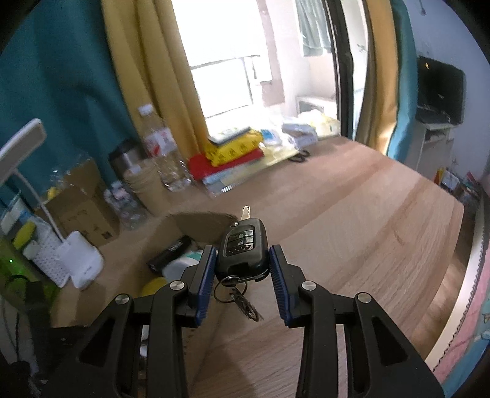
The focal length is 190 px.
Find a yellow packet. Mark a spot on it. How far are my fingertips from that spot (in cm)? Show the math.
Where the fingertips would meet: at (243, 252), depth ≈ 12.9 cm
Yellow packet: at (233, 149), depth ≈ 42.4 cm
Forward = object depth − fingertip depth = 42.4 − 12.9 = 29.5 cm
Right of the fingertips ≈ -2.0 cm
Down from the fingertips ≈ -15.2 cm
Straight-line distance = √(forward² + right² + down²) = √(29.5² + (-2.0)² + (-15.2)²) = 33.2 cm
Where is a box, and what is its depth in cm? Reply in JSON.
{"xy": [79, 208], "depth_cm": 29.1}
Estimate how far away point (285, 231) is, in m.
0.295
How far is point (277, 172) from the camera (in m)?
0.423
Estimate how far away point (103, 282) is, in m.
0.273
